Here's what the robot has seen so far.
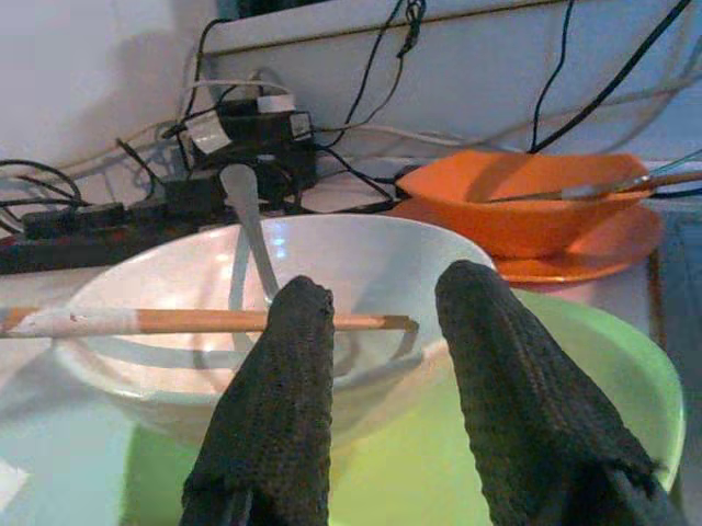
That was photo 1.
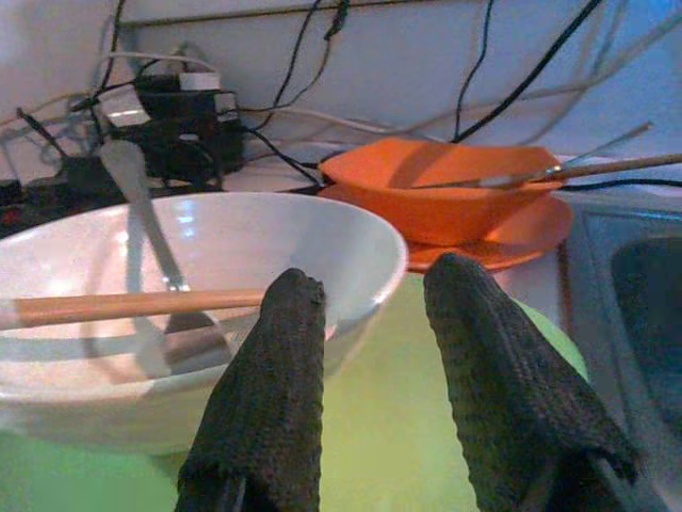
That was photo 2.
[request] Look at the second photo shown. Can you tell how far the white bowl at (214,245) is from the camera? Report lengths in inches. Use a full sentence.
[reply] The distance from the camera to the white bowl at (214,245) is 8.5in.
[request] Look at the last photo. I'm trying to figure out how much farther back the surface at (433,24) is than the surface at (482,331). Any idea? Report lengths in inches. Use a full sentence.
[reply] From the viewpoint, the surface at (433,24) is farther than the surface at (482,331) by approximately 14.9in.
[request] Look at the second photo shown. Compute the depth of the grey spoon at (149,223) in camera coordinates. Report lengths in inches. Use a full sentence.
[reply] From where the picture was taken, the grey spoon at (149,223) is about 7.9in away.
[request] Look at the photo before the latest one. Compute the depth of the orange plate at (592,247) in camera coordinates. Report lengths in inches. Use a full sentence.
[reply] The picture puts the orange plate at (592,247) at a depth of 13.2in.
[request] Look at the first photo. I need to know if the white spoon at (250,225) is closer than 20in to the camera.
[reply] Yes
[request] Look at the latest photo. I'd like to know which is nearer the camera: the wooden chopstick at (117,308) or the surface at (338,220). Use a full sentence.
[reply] Between the wooden chopstick at (117,308) and the surface at (338,220), the one more in the foreground is the wooden chopstick at (117,308).
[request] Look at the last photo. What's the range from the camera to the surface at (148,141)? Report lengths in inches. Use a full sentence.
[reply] Seen from the camera, the surface at (148,141) lies at a depth of 20.4in.
